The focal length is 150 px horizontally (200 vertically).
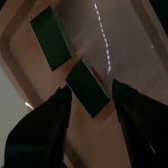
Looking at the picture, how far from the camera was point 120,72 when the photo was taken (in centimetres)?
16.7

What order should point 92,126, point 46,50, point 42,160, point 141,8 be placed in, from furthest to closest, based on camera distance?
point 92,126
point 141,8
point 46,50
point 42,160

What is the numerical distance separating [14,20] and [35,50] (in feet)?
0.099

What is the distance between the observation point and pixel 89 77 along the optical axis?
0.125 m

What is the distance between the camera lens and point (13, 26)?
0.153 metres

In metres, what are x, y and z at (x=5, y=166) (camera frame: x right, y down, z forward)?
(-0.037, 0.029, 0.072)

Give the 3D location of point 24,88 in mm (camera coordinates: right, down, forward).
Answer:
(-63, 3, 164)

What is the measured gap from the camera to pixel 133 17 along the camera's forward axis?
15.7 centimetres

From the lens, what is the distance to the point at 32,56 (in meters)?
0.163

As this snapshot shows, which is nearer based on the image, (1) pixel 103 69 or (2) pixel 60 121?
(2) pixel 60 121

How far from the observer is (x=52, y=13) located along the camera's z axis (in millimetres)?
120

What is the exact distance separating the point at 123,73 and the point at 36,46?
0.097 meters

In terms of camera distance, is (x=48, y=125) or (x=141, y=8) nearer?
(x=48, y=125)

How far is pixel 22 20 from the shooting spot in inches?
6.09

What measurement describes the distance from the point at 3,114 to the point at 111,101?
0.403 feet

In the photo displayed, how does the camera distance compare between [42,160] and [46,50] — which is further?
[46,50]

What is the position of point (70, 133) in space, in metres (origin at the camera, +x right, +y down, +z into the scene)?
(-0.015, 0.043, 0.180)

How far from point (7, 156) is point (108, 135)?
0.128m

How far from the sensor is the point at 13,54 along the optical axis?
0.531ft

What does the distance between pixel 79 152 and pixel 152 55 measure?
11.8cm

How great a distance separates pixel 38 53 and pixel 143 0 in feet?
0.376

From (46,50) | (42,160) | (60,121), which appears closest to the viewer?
(42,160)

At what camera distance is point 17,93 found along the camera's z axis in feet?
0.552
